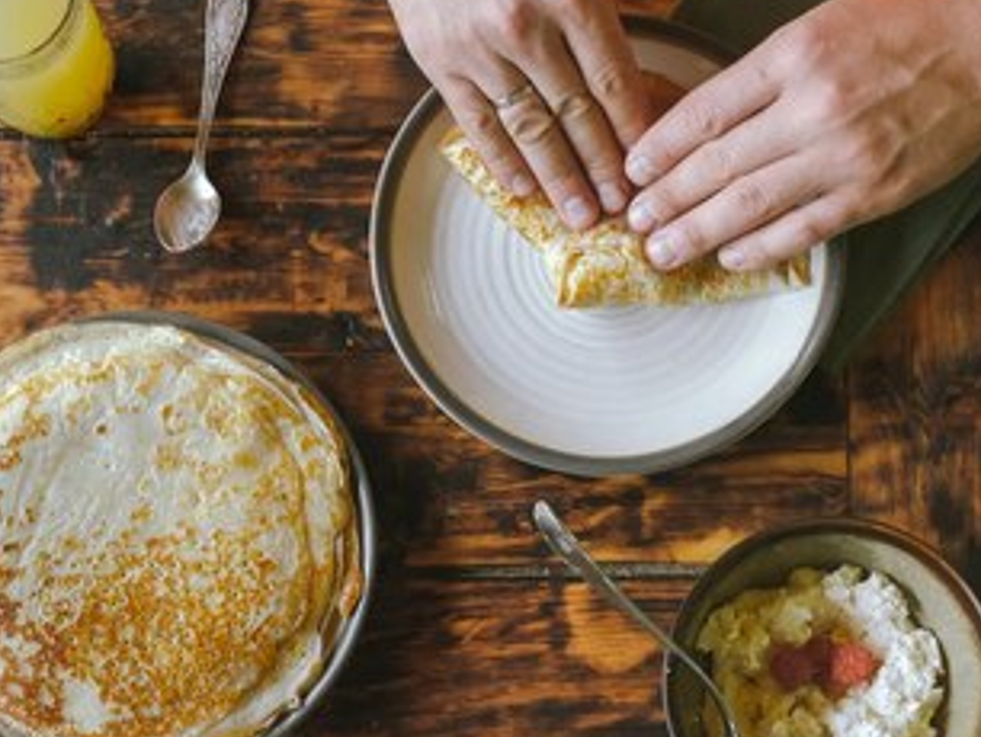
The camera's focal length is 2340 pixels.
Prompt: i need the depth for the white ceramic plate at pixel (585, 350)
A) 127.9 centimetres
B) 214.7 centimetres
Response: A) 127.9 centimetres

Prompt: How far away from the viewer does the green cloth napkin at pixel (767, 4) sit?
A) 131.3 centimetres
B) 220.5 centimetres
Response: A) 131.3 centimetres

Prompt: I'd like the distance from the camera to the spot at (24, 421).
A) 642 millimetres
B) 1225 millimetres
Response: B) 1225 millimetres

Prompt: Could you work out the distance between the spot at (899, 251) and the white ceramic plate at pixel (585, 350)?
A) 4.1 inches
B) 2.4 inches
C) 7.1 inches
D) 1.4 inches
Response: C) 7.1 inches

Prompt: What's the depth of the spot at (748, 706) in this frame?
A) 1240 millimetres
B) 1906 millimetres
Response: A) 1240 millimetres

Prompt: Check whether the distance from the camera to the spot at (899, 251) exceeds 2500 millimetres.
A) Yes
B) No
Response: B) No

